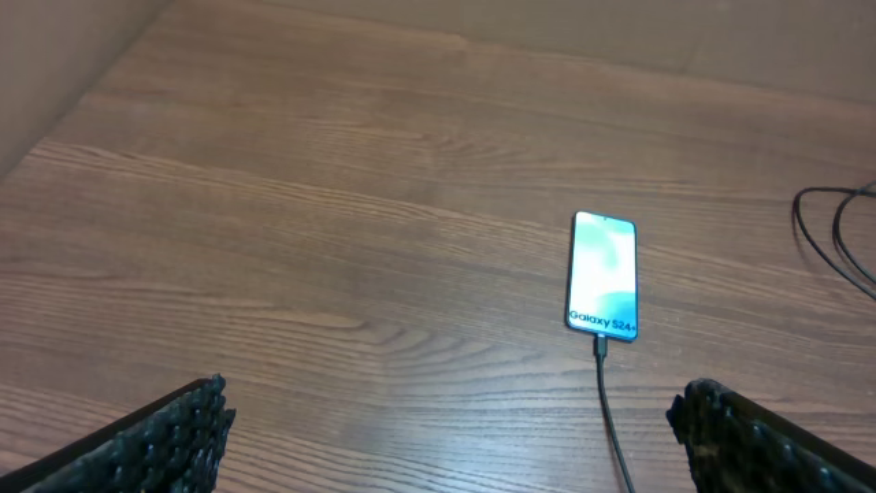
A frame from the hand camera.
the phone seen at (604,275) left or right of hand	Right
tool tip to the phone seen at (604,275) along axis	36 centimeters
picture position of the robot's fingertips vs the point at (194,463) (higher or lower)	Higher
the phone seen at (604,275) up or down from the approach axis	Down
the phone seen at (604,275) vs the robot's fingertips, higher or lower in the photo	Higher
